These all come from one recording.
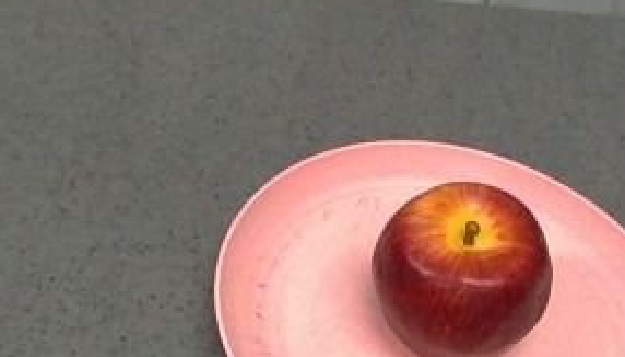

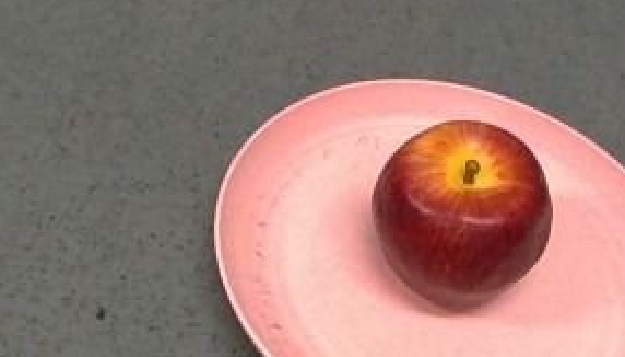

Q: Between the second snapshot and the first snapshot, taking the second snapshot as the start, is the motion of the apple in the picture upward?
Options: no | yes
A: no
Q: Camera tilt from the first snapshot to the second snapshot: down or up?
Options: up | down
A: down
